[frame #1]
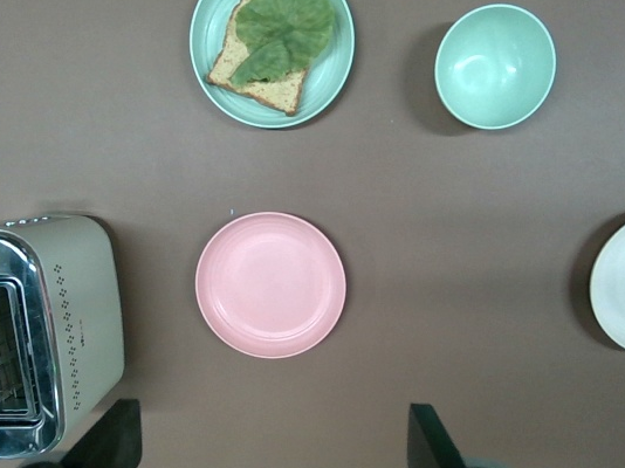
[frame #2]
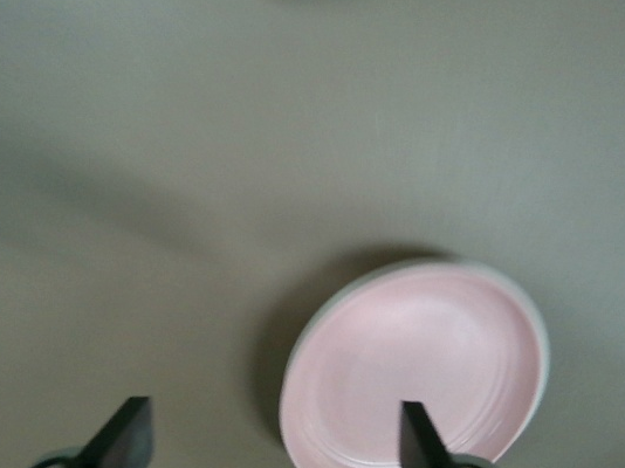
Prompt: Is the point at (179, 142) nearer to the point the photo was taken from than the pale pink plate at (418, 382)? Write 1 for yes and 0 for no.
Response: 1

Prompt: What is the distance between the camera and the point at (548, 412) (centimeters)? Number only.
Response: 37.0

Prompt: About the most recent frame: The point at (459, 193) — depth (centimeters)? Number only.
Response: 31.2

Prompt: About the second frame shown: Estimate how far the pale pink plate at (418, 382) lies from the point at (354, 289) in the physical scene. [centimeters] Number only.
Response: 9.6

